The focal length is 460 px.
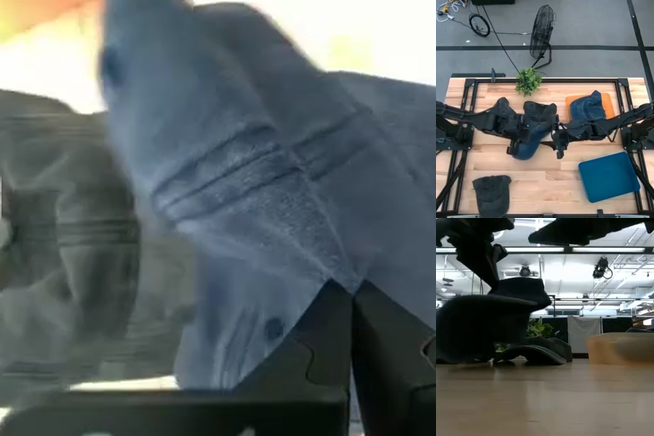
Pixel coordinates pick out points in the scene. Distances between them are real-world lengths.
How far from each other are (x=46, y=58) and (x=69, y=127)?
10.4 cm

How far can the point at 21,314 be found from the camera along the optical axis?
24.7 cm

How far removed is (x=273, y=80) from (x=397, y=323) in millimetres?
81

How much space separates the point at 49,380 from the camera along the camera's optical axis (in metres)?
0.26

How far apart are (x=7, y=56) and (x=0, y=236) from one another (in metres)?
0.13

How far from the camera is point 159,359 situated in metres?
0.25

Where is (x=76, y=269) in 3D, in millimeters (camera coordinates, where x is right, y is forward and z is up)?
(-66, 235, -25)

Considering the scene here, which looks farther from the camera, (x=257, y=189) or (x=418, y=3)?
(x=418, y=3)

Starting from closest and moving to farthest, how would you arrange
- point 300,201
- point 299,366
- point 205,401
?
point 205,401
point 299,366
point 300,201

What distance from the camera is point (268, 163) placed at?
11.5 cm

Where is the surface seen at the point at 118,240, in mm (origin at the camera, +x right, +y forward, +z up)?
(-48, 238, -11)

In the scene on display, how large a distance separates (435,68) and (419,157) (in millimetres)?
138

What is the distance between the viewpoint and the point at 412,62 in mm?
235

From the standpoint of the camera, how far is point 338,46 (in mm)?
254

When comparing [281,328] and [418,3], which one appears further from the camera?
[418,3]

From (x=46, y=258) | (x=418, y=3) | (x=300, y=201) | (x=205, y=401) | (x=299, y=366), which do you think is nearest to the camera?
(x=205, y=401)

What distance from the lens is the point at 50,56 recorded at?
1.111ft

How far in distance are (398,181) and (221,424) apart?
10.3 centimetres

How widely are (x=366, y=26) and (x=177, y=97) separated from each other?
176mm

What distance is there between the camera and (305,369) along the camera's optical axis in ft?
0.21

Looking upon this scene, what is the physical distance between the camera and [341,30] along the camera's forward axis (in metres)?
0.26

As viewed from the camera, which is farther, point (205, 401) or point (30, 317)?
point (30, 317)

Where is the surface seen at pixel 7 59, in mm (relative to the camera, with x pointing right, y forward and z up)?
(-144, 354, 111)
